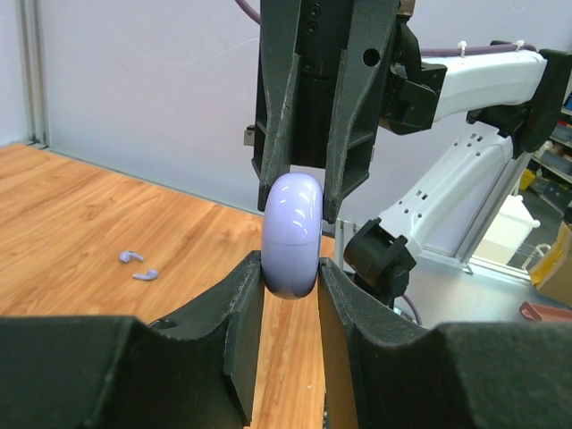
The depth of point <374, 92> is 18.2 centimetres.
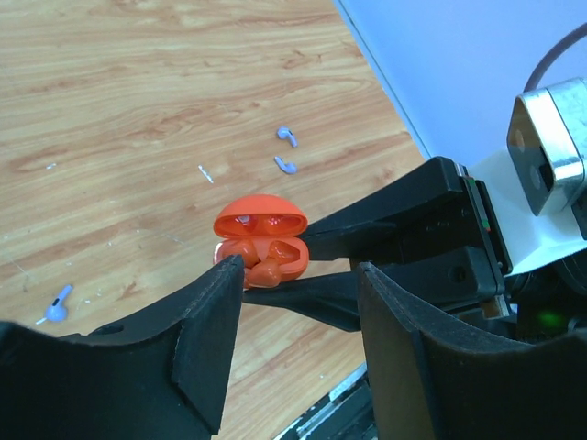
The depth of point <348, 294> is 18.0 centimetres.
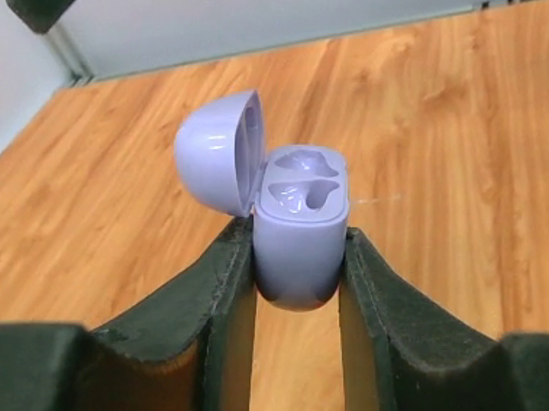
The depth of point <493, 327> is 34.3 centimetres.
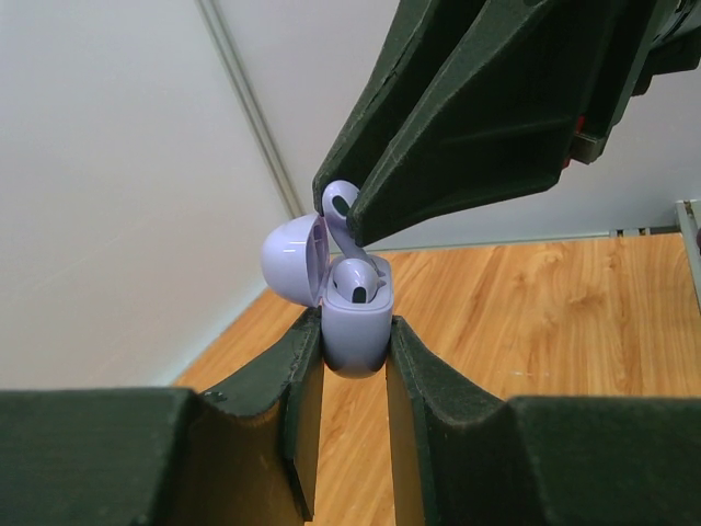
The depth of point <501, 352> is 51.8 centimetres.
